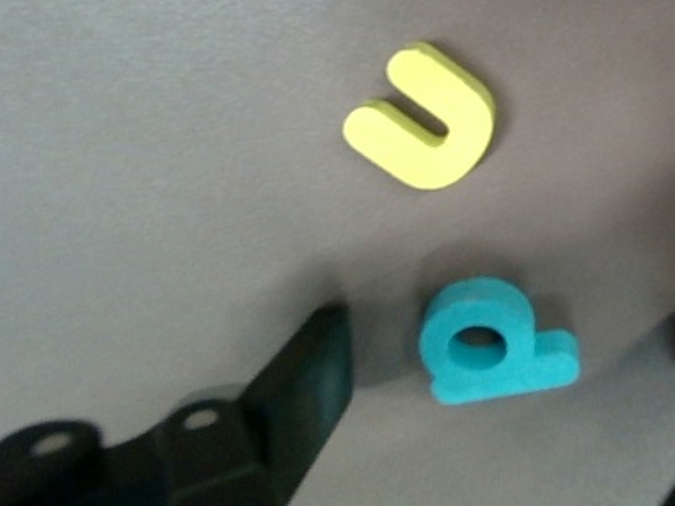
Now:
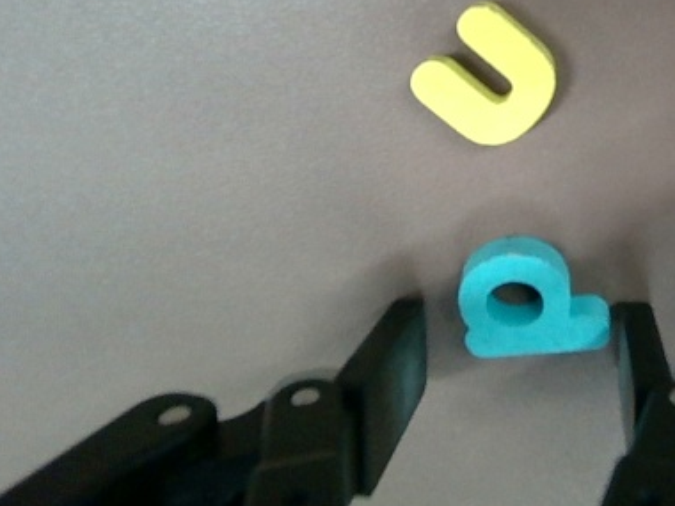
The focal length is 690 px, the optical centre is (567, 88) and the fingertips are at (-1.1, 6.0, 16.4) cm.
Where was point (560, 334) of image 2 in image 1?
[527, 374]
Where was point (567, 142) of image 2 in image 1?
[513, 177]
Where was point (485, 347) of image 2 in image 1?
[451, 394]
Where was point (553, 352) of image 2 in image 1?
[521, 392]
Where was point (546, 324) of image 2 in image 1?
[511, 364]
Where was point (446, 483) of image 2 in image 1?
out of view
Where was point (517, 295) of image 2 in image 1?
[479, 338]
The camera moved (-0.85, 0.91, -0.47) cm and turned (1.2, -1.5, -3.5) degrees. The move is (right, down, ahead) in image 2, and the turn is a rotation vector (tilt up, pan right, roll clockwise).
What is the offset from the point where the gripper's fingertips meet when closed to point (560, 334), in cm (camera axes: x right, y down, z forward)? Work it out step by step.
Match in image 1: (527, 374)
Lens distortion: small
With the camera's turn undone = (527, 374) rotated by (-1.2, 1.5, 3.5) degrees = (527, 388)
Disparity in y = 388 - 334 = 54 px
Pixels from centre = 388 - 88 = 300 px
Depth = (focal length * move down - pixels from centre * move ahead) / disparity = (690 * 0.91 - 300 * (-0.47)) / 54 = (627.9 - (-141)) / 54 = 768.9 / 54 = 14.2 cm
Right of the camera = (x - centre x) * depth / focal length = (560 - 567) * 14.2 / 690 = -0.1 cm
Down from the camera = (y - centre y) * depth / focal length = (334 - 88) * 14.2 / 690 = 5.1 cm
Offset = (right, down, depth) - fingertips = (-0.1, 5.1, 14.2) - (-1.1, 6.0, 16.4) = (1.0, -0.9, -2.2) cm
If I closed now, would that point be between the fingertips? maybe
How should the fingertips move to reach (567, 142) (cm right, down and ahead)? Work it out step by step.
Match in image 1: (513, 177)
Lens distortion: small
With the camera's turn undone = (513, 177) rotated by (-1.2, 1.5, 3.5) degrees = (525, 189)
Disparity in y = 189 - 142 = 47 px
Pixels from centre = 189 - 88 = 101 px
Depth = (focal length * move down - pixels from centre * move ahead) / disparity = (690 * 0.91 - 101 * (-0.47)) / 47 = (627.9 - (-47.47)) / 47 = 675.37 / 47 = 14.4 cm
Right of the camera = (x - centre x) * depth / focal length = (567 - 567) * 14.4 / 690 = 0.0 cm
Down from the camera = (y - centre y) * depth / focal length = (142 - 88) * 14.4 / 690 = 1.1 cm
Offset = (right, down, depth) - fingertips = (0.0, 1.1, 14.4) - (-1.1, 6.0, 16.4) = (1.1, -4.9, -2.0) cm
If I closed now, would that point be between the fingertips? no
